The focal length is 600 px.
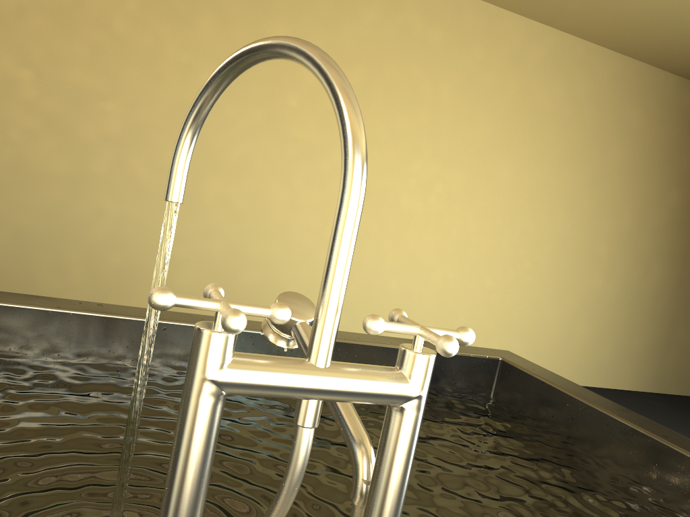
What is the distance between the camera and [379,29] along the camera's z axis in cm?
391

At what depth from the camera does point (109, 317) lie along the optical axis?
128 cm

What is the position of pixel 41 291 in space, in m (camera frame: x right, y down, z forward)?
(-1.73, 0.24, 3.41)

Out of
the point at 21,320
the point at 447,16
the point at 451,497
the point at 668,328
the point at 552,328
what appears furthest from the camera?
the point at 668,328

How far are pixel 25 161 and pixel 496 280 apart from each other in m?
3.24

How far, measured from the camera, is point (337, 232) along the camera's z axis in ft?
1.44

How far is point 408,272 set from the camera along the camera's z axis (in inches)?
167

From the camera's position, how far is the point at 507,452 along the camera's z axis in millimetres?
1268

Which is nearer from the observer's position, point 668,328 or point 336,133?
point 336,133

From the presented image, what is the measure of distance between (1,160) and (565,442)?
315cm

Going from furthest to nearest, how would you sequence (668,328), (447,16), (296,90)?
(668,328) > (447,16) > (296,90)

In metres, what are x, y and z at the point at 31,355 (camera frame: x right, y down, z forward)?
(-0.65, 0.22, 1.23)

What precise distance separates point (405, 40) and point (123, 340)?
10.7ft

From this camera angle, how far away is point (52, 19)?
10.6ft

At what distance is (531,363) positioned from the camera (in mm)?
1663

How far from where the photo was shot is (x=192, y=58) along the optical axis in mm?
3521

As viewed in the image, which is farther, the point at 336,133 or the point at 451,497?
the point at 336,133

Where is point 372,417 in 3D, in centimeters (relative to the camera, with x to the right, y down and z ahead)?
(6, 37, 130)

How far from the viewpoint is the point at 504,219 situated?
14.7ft

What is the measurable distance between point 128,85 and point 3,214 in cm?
99

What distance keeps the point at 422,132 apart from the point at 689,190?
8.62 feet

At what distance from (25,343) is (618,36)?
14.4 feet

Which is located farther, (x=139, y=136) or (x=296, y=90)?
(x=296, y=90)
